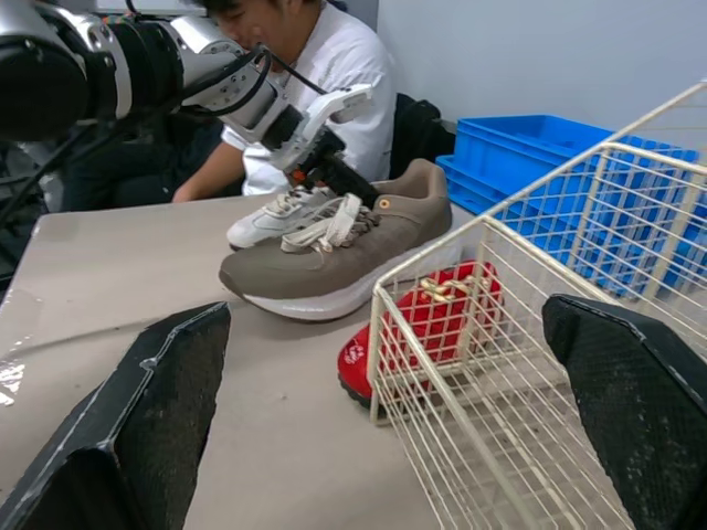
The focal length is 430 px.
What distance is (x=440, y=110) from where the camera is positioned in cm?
102.0

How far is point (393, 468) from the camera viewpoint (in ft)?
0.857

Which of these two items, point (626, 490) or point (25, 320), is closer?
point (626, 490)

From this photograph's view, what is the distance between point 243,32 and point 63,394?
2.354ft

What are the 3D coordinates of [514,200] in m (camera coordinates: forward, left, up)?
(0.251, -0.095, 0.039)

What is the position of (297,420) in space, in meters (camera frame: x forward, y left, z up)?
(0.291, 0.037, -0.104)

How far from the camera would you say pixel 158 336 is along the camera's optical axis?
0.242 ft

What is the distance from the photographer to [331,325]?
0.388 meters

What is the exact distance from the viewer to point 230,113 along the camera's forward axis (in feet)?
1.160

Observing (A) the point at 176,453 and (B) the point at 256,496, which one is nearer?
(A) the point at 176,453

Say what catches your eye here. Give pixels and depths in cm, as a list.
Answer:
- seated person (320, 55): 83.5 cm

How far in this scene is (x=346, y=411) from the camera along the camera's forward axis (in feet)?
0.986

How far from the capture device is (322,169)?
1.342 feet

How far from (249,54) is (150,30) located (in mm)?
75

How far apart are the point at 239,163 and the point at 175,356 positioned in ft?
3.008

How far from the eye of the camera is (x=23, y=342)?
1.135 ft

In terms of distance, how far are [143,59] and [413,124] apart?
71.7cm

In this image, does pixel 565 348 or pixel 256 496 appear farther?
pixel 256 496
